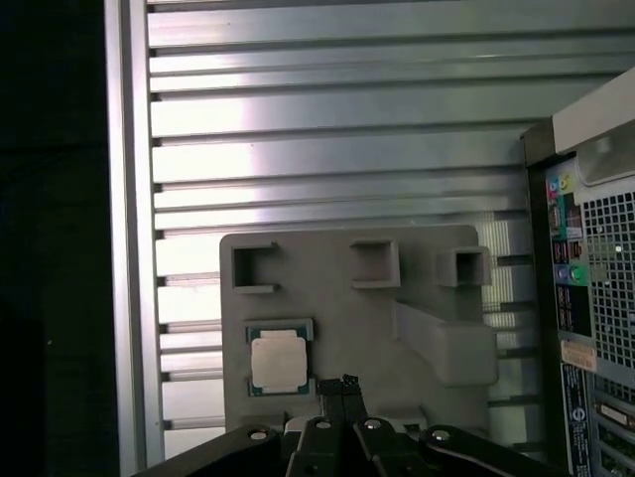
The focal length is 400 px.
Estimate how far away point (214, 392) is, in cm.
32.8
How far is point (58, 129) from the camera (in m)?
1.17
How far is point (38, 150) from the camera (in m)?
1.17
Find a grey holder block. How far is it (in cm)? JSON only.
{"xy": [459, 348], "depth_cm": 18.9}
